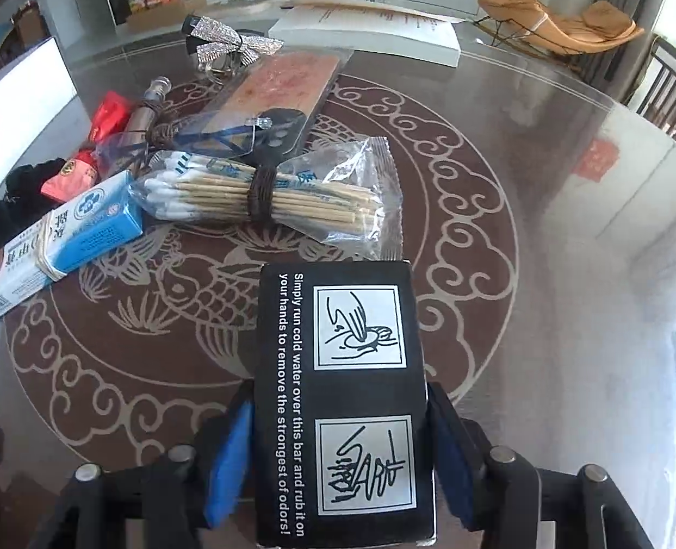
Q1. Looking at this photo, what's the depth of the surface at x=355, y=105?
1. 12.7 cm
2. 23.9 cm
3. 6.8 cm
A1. 2

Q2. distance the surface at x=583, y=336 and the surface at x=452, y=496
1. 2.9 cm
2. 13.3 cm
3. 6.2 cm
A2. 2

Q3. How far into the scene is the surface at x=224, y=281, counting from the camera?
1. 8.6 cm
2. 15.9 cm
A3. 2

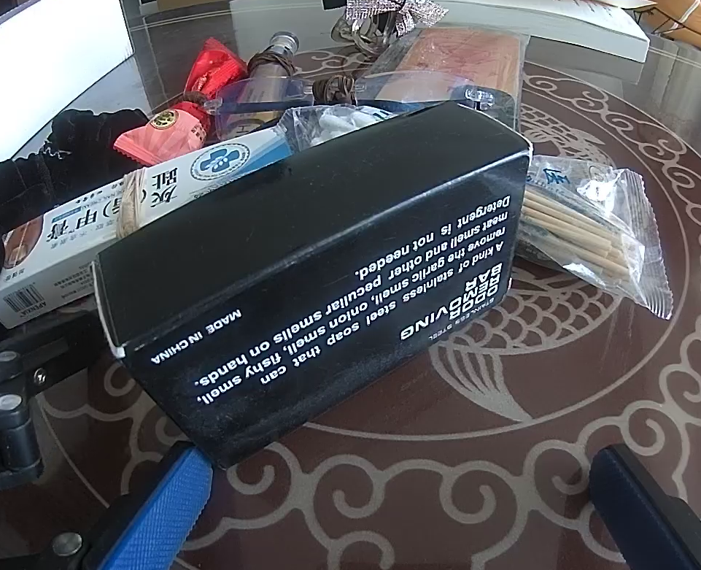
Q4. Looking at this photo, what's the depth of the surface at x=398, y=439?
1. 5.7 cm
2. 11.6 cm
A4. 2

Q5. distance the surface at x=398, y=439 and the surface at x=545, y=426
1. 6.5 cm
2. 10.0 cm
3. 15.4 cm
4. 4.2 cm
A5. 4

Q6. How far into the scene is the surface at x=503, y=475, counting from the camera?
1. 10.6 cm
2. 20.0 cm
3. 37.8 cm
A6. 1

